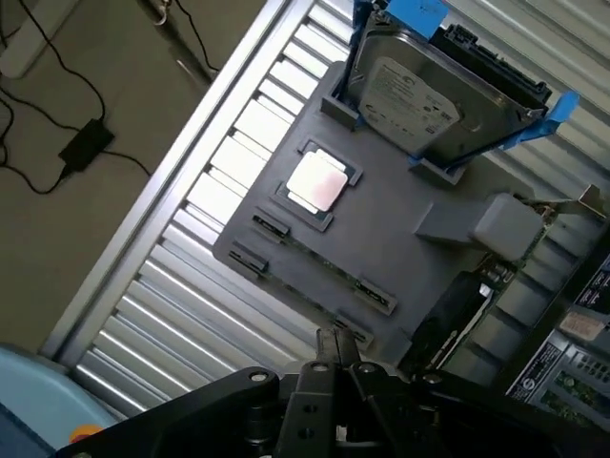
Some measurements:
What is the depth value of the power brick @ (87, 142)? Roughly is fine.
Close to 1195 millimeters.
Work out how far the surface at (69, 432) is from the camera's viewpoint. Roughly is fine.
About 308 millimeters.
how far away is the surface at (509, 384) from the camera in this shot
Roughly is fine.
The depth is 326 millimeters.
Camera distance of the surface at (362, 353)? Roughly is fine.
It's 338 millimeters away.
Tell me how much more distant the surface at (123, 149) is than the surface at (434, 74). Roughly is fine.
Looks like 1004 millimeters.
